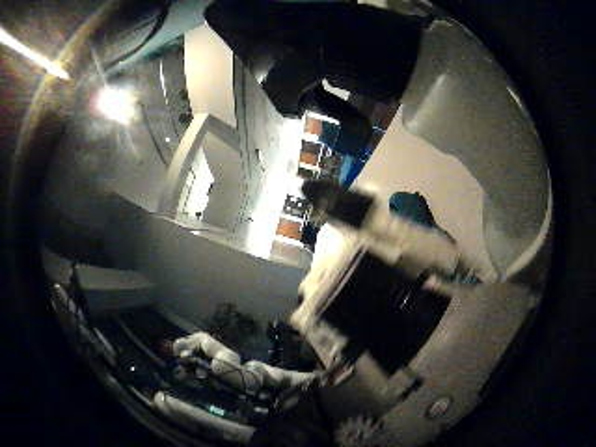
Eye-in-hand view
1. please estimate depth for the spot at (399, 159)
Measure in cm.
Approx. 33.3 centimetres.
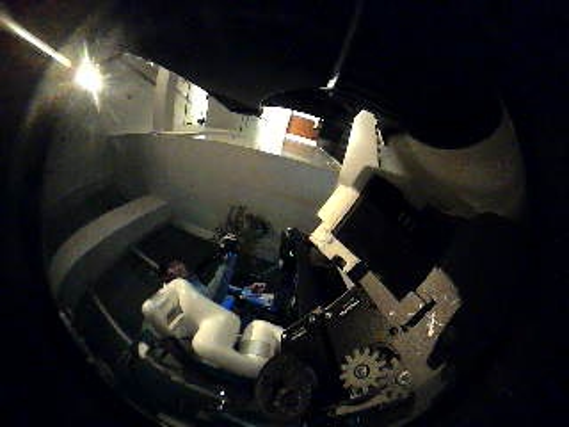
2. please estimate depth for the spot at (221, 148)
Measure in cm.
Approx. 174.1 centimetres.
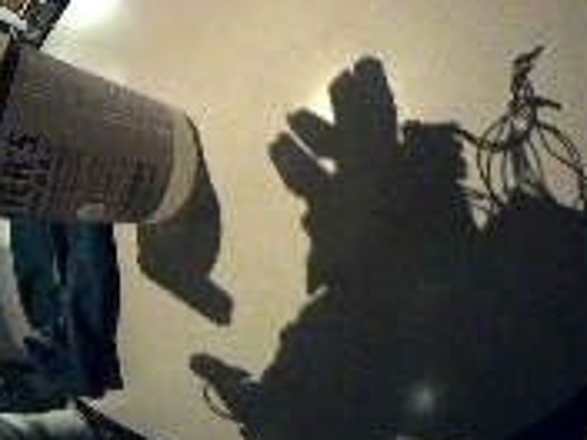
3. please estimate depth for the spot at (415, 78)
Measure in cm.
Approx. 9.8 centimetres.
